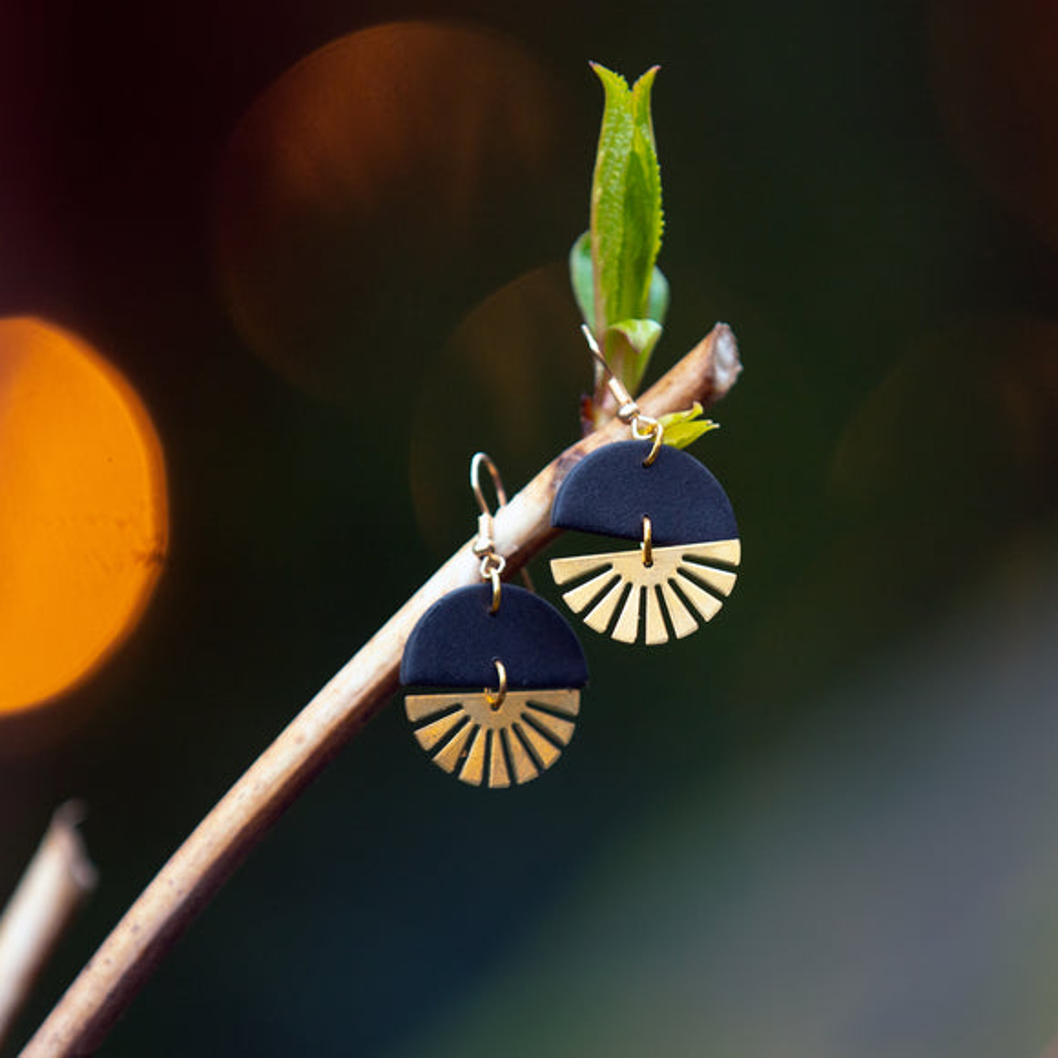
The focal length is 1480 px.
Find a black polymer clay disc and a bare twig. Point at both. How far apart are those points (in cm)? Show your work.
Black polymer clay disc: at (489, 639), depth ≈ 21.9 cm
Bare twig: at (331, 736), depth ≈ 22.3 cm
Difference across the image ≈ 2.8 cm
Depth difference = 22.3 - 21.9 = 0.4 cm
Straight-line distance = √(difference across the image² + depth difference²) = √(2.8² + 0.4²) = 2.8 cm
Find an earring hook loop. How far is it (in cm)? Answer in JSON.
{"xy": [487, 524], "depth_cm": 22.3}
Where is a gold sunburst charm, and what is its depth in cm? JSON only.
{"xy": [650, 588], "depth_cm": 21.9}
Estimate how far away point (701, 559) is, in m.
0.223
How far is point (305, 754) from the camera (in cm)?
22.2
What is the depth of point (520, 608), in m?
0.222
